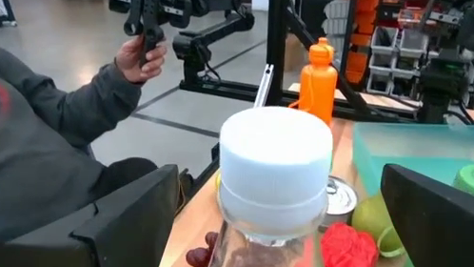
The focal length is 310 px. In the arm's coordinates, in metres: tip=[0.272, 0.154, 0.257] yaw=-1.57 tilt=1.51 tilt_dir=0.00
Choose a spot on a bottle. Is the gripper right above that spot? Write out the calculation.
Bottle: at (271, 189)
Where the gripper would land: (279, 176)
Gap right in the image: about -0.005 m
Gap up in the image: about -0.028 m
Image right, in the arm's axes = (cos(yaw), sin(yaw)) = (cos(-1.57), sin(-1.57)) = (0.001, -1.000)
Image up, in the arm's axes = (-sin(yaw), cos(yaw)) = (1.000, 0.001)
Move = gap right * image right + gap up * image up = -0.005 * (0.001, -1.000) + (-0.028) * (1.000, 0.001) = (-0.028, 0.005) m
Target = tip + move = (0.272, 0.154) + (-0.028, 0.005) = (0.244, 0.159) m
Distance to move = sqrt((-0.028)^2 + 0.005^2) = 0.028 m
Lined up (within 0.02 m)? 0.028 >= 0.02, so no
